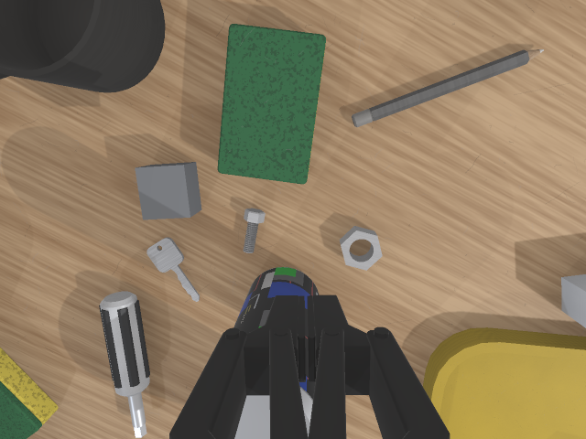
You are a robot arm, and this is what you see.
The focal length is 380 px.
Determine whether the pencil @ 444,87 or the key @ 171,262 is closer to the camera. the pencil
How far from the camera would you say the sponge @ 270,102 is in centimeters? 23.0 centimetres
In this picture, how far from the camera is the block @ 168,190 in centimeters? 24.8 centimetres
